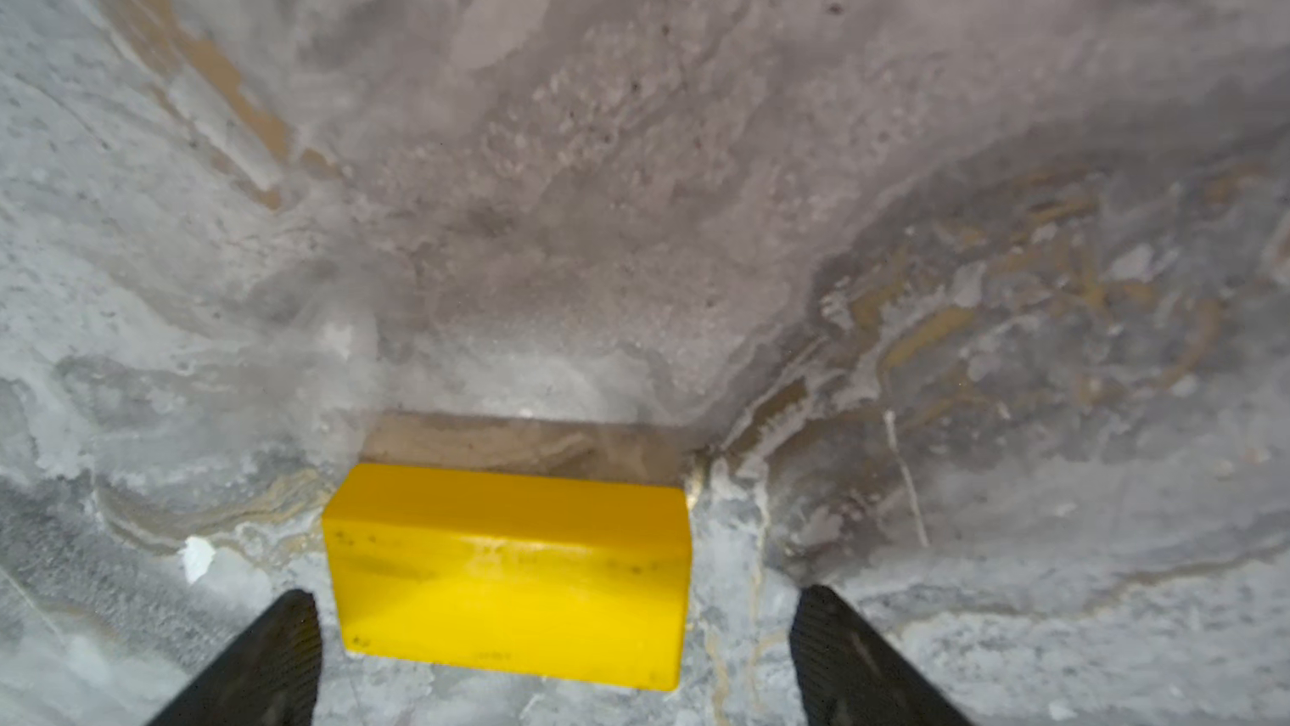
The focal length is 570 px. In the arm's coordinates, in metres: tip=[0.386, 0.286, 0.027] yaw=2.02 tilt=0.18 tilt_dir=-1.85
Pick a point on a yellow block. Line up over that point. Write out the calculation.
Yellow block: at (494, 572)
Where the gripper would land: (565, 625)
Offset right in the image ≈ -0.010 m
Offset up in the image ≈ 0.016 m
Image right, in the arm's axes = (cos(yaw), sin(yaw)) = (cos(2.02), sin(2.02)) = (-0.434, 0.901)
Image up, in the arm's axes = (-sin(yaw), cos(yaw)) = (-0.901, -0.434)
Move = offset right * image right + offset up * image up = -0.010 * (-0.434, 0.901) + 0.016 * (-0.901, -0.434) = (-0.010, -0.016) m
Target = tip + move = (0.386, 0.286) + (-0.010, -0.016) = (0.376, 0.270) m
Distance to move = sqrt((-0.010)^2 + (-0.016)^2) = 0.019 m
Lined up before the move (within 0.02 m)? 0.019 < 0.02, so yes
